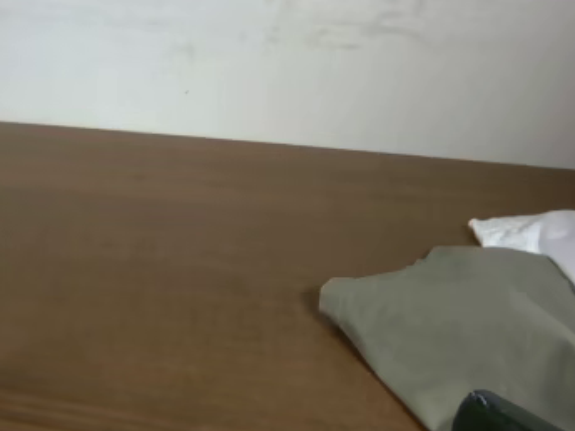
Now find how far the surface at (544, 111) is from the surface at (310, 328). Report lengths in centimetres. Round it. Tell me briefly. The Euclidean distance from the surface at (310, 328) to the surface at (544, 111) measures 41 cm.
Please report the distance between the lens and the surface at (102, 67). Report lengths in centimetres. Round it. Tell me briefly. The surface at (102, 67) appears at a camera distance of 58 cm.
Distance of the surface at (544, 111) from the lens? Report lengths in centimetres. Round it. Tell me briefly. Relative to the camera, the surface at (544, 111) sits at a depth of 63 cm.
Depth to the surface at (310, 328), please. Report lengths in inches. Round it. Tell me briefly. The surface at (310, 328) lies at roughly 15 in from the camera.
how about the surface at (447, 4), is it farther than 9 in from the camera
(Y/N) Y
